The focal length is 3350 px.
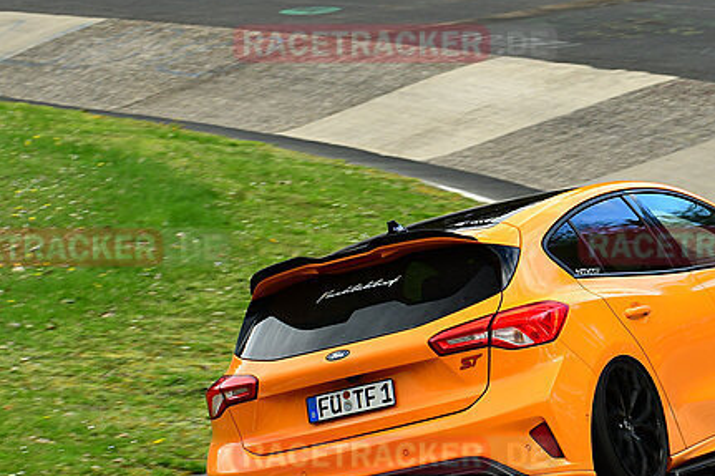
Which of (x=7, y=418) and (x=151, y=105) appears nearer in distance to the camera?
(x=7, y=418)

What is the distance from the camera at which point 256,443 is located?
48.3ft

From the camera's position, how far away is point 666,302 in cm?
1533

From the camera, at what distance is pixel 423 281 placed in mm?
14379

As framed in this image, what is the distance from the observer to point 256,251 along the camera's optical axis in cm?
2758

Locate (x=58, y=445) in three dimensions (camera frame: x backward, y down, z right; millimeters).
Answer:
(-19679, 1219, -1755)

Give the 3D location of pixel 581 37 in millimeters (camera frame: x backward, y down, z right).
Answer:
(-42011, -2518, 2810)

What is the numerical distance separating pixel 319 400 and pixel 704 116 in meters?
20.3

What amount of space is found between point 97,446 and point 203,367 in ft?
10.5

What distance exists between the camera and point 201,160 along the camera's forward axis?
3322cm

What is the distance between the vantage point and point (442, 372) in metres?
14.0

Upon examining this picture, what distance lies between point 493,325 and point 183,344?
32.6 feet

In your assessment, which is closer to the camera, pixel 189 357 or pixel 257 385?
pixel 257 385

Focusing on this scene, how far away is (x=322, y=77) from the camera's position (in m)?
41.4

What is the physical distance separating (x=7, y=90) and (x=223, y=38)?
3.65m

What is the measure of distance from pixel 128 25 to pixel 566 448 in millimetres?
32885

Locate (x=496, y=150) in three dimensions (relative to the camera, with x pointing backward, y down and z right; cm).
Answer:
(-3456, -91, 144)

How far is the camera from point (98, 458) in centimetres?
1922

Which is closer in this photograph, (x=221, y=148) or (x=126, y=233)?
(x=126, y=233)

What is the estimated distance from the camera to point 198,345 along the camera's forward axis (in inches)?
932

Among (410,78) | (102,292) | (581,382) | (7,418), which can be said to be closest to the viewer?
(581,382)

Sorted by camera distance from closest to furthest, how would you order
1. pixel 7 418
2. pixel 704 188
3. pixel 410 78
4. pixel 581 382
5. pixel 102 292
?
pixel 581 382, pixel 7 418, pixel 102 292, pixel 704 188, pixel 410 78

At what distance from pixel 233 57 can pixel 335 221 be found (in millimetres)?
14243
